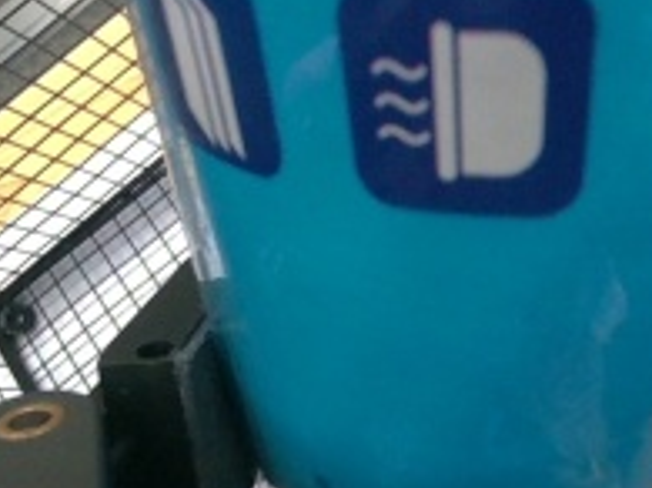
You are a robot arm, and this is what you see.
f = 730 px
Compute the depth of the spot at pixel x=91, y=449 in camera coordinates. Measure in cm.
around 7.1 cm
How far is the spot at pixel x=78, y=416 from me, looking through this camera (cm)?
around 7.6 cm
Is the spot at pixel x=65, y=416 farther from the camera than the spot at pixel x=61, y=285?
nope
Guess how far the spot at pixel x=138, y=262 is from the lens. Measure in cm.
around 33.6 cm
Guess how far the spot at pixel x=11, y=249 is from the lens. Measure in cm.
around 34.6 cm
